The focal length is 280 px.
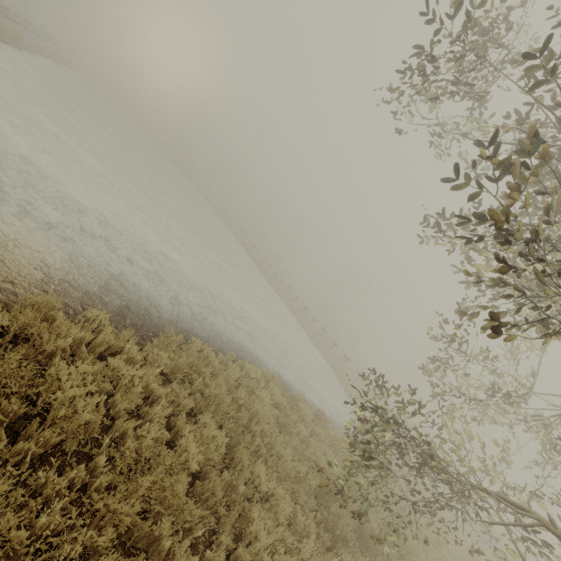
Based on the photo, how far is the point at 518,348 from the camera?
27.2ft

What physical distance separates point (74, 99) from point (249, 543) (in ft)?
114

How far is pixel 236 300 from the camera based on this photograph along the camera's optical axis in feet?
53.0

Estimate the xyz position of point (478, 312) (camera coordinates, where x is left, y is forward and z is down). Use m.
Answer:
(-2.03, 2.88, 0.33)

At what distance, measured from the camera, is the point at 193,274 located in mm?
13367

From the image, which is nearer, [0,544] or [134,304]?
[0,544]

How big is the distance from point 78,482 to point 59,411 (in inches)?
32.6

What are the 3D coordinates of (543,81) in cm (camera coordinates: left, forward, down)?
(-261, 279, -198)

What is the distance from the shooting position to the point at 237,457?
204 inches

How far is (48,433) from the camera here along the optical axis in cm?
315

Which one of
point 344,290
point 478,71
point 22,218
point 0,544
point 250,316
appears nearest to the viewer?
point 0,544

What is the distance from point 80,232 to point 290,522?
28.9 ft

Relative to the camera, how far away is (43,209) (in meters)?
7.37

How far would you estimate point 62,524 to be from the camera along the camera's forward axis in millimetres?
2684

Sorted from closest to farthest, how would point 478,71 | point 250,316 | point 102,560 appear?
1. point 102,560
2. point 478,71
3. point 250,316

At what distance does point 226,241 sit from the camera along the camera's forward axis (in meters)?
33.0

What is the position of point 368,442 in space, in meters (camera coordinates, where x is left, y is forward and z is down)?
(-1.82, 5.79, 3.34)

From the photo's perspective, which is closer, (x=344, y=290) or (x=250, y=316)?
(x=250, y=316)

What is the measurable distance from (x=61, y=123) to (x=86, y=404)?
772 inches

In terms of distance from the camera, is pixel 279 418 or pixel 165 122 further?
pixel 165 122

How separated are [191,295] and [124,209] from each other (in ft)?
18.8

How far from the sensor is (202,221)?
29859 millimetres
